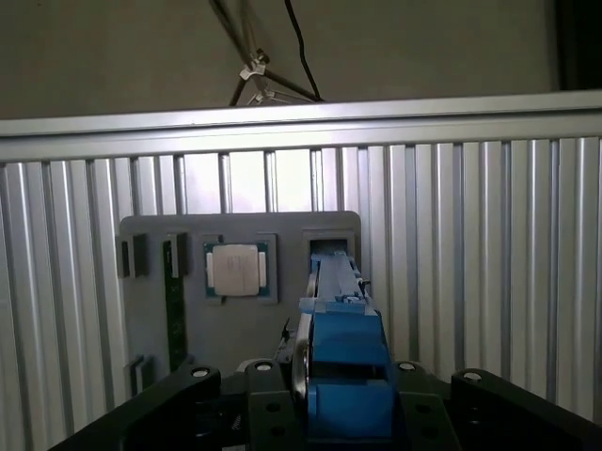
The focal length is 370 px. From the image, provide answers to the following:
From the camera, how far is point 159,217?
315mm

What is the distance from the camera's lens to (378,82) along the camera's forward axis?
1082 millimetres

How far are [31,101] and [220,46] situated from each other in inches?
24.23

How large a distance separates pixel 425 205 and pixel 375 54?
3.010 feet

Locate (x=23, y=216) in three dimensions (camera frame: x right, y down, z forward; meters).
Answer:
(-0.246, -0.013, 0.327)

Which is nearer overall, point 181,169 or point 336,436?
point 336,436

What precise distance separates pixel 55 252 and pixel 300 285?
21.9 centimetres

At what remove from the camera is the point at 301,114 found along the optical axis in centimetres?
31.1

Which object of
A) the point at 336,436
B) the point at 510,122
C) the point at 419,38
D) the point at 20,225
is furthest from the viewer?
the point at 419,38

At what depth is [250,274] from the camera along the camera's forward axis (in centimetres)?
30.2

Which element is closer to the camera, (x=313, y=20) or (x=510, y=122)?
(x=510, y=122)

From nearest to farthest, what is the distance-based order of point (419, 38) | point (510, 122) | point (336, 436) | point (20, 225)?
point (336, 436), point (510, 122), point (20, 225), point (419, 38)

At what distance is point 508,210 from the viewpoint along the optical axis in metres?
0.31

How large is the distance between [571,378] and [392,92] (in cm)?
93.1

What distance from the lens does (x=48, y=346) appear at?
33.3 cm

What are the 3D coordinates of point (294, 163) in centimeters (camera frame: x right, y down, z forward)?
(-0.5, -5.7, 31.4)

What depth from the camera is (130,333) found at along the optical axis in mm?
324

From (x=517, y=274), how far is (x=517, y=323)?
4.2 cm

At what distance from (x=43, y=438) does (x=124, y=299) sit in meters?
0.16

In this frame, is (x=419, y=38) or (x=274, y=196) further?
(x=419, y=38)

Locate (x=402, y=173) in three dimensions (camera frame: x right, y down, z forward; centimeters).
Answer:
(8.5, -4.8, 31.2)

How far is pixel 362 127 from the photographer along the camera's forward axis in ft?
1.02

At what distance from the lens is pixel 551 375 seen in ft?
1.04
